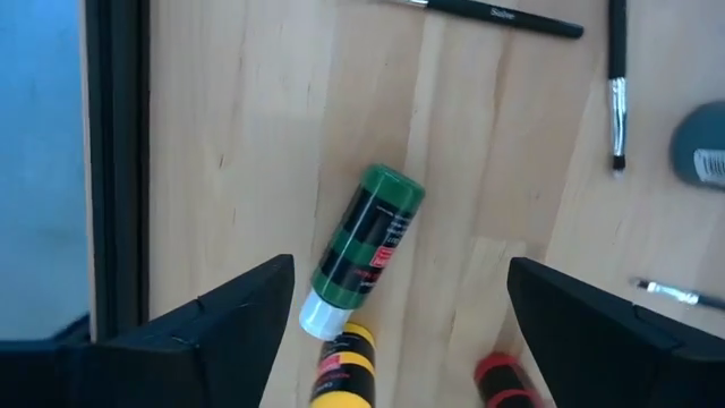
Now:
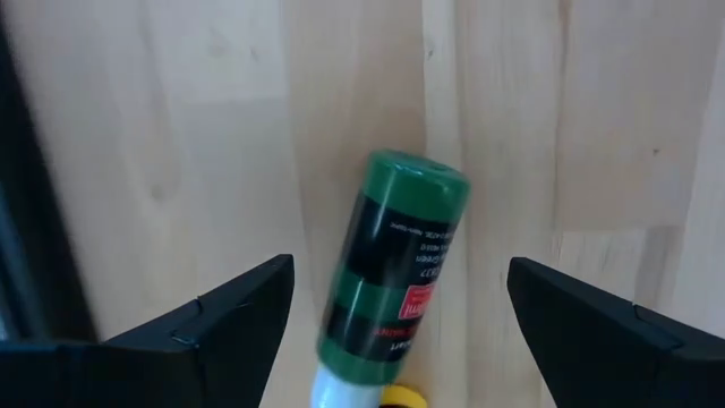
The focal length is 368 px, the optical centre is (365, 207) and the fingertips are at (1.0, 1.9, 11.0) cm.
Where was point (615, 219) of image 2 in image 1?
[509, 233]
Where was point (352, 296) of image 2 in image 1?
[344, 245]
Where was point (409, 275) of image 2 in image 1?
[381, 239]
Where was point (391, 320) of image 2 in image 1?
[365, 264]
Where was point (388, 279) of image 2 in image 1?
[367, 239]
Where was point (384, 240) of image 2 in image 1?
[371, 215]
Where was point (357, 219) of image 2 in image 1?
[356, 200]
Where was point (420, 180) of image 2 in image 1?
[397, 184]
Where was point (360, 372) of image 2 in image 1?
[339, 297]
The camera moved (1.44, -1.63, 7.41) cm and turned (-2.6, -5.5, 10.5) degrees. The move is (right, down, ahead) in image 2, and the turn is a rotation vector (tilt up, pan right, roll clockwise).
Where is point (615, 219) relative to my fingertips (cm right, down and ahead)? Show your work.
In image 1: (509, 233)
Lens distortion: small
With the camera's turn undone = (509, 233) rotated by (2.6, 5.5, -10.5) degrees = (552, 186)
Disparity in x = 552 - 615 = -63 px
Pixels from centre = 552 - 365 = 187 px
Depth = (focal length · move right - pixels from centre · move ahead) / disparity = (368 · 1.44 - 187 · 7.41) / (-63) = (529.92 - 1385.67) / (-63) = -855.75 / (-63) = 13.6 cm
Right of the camera = (x - centre x) · depth / focal length = (615 - 365) · 13.6 / 368 = 9.2 cm
Down from the camera = (y - centre y) · depth / focal length = (219 - 207) · 13.6 / 368 = 0.4 cm
From the fingertips = (right, down, depth) - fingertips = (9.2, 0.4, 13.6) - (1.0, 1.9, 11.0) = (8.2, -1.5, 2.6) cm
Is that point where the fingertips would close? no
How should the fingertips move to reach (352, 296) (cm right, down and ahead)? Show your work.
In image 1: (344, 245)
Lens distortion: small
With the camera's turn undone = (344, 245) rotated by (2.6, 5.5, -10.5) degrees = (385, 228)
Disparity in y = 228 - 296 = -68 px
Pixels from centre = 228 - 207 = 21 px
Depth = (focal length · move down - pixels from centre · move ahead) / disparity = (368 · (-1.63) - 21 · 7.41) / (-68) = (-599.84 - 155.61) / (-68) = -755.45 / (-68) = 11.1 cm
Right of the camera = (x - centre x) · depth / focal length = (352 - 365) · 11.1 / 368 = -0.4 cm
Down from the camera = (y - centre y) · depth / focal length = (296 - 207) · 11.1 / 368 = 2.7 cm
From the fingertips = (right, down, depth) - fingertips = (-0.4, 2.7, 11.1) - (1.0, 1.9, 11.0) = (-1.4, 0.8, 0.1) cm
Is that point where the fingertips would close? yes
